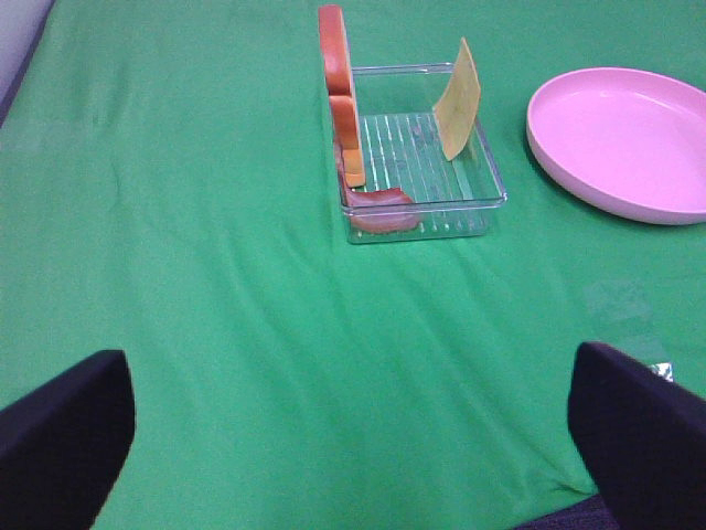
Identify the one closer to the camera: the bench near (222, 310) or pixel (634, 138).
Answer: bench near (222, 310)
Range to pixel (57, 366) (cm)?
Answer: 38.6
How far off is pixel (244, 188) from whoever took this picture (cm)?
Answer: 50.0
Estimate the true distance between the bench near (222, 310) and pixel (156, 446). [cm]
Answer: 10.5
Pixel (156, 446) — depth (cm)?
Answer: 35.2
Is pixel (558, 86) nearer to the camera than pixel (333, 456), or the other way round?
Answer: pixel (333, 456)
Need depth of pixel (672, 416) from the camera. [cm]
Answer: 8.8
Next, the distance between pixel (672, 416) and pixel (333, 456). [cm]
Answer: 29.0
